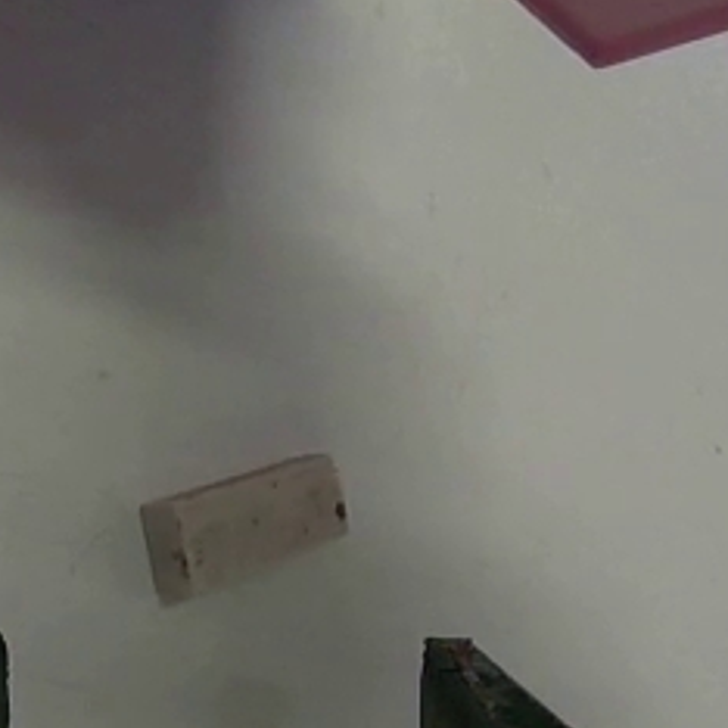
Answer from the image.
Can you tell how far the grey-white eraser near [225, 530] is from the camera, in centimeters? ~26.5 cm
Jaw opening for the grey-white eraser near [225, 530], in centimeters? ~2.1 cm
